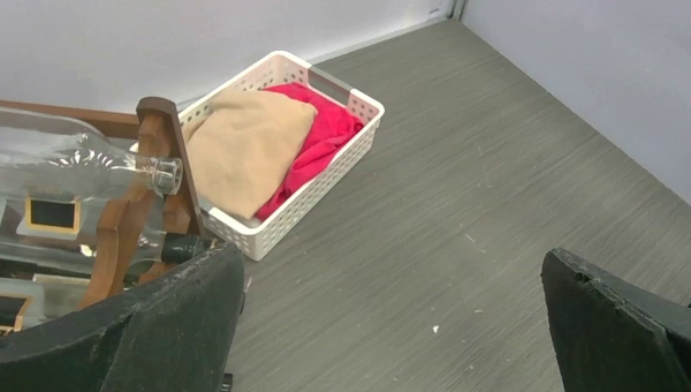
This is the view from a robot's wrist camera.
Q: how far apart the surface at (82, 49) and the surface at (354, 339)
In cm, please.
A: 52.1 cm.
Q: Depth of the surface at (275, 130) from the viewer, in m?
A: 0.650 m.
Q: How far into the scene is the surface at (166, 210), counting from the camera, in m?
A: 0.523 m.
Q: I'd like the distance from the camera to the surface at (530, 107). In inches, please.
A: 35.5 in.
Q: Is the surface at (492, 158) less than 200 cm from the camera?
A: Yes.
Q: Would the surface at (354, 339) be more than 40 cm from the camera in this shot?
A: Yes.
